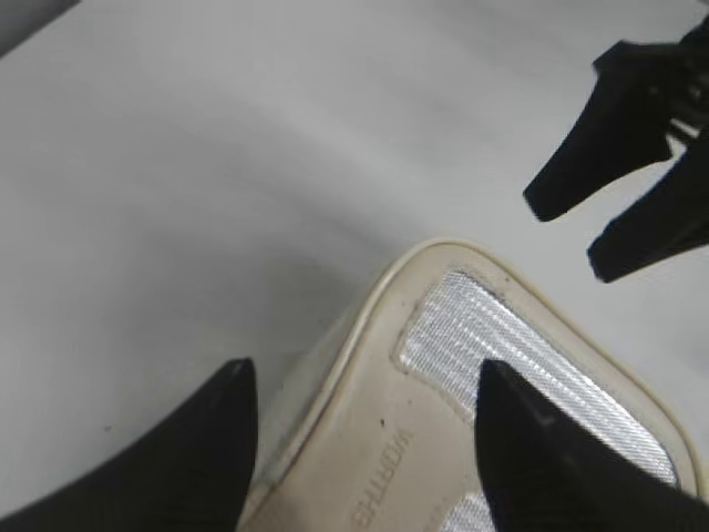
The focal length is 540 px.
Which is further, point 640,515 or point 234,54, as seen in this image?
point 234,54

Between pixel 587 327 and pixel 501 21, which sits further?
pixel 501 21

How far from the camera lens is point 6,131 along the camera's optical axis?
357mm

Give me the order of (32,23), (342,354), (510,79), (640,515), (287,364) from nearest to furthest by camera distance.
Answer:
(640,515)
(342,354)
(287,364)
(32,23)
(510,79)

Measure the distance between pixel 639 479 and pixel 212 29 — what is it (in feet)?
1.45

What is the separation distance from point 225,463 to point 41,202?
0.30 meters

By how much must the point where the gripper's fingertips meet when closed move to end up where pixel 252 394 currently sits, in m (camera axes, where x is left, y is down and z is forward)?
(0.024, -0.005, -0.007)

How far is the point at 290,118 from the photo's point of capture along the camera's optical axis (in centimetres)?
41.4

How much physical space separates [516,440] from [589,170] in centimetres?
16.3

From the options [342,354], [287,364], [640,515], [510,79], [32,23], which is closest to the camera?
[640,515]

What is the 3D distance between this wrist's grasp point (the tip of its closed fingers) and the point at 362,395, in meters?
0.07

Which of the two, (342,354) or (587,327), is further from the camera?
(587,327)

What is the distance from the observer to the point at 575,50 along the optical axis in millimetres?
532

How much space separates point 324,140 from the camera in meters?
0.41

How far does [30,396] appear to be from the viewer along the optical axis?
288 millimetres

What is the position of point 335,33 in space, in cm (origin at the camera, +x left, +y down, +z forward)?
(1.7, -18.3, 46.7)

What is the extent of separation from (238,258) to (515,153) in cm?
24.6

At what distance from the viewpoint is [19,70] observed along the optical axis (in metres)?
0.38

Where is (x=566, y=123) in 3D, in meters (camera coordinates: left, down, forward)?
(-0.186, -0.109, 0.481)

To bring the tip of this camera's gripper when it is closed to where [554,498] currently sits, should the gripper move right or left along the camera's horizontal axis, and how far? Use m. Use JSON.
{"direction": "right", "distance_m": 0.026}

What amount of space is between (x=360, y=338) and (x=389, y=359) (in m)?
0.01

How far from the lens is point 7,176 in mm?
343

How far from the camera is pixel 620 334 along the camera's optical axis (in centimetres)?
39.3

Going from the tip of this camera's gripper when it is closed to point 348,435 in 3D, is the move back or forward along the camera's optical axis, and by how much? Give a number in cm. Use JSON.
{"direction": "forward", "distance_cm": 6.0}

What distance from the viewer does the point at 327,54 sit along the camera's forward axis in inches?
17.87

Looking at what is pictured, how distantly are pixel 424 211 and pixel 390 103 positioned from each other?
0.10 m

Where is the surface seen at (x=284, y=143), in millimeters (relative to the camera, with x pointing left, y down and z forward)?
(52, -77, 401)
